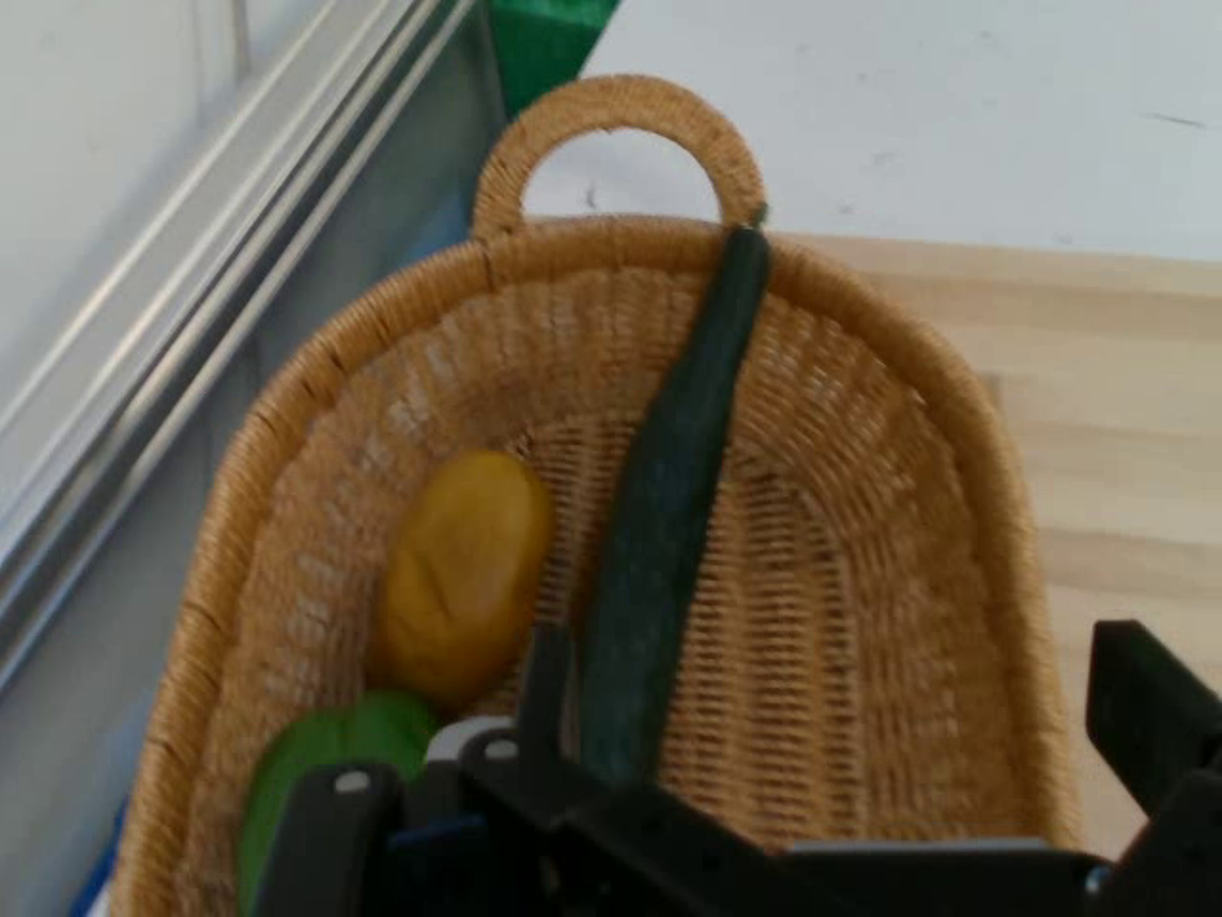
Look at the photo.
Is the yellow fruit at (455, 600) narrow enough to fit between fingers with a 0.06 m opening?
yep

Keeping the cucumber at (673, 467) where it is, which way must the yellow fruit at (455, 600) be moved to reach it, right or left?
right

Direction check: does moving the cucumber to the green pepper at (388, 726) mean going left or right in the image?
left

